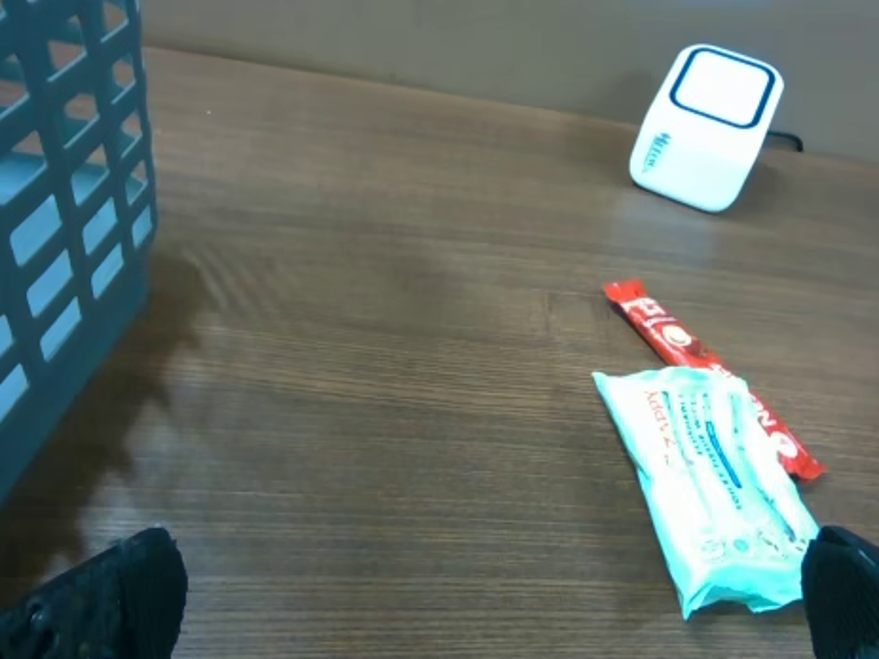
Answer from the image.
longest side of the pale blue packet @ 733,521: 115 mm
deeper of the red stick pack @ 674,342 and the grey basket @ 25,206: the red stick pack
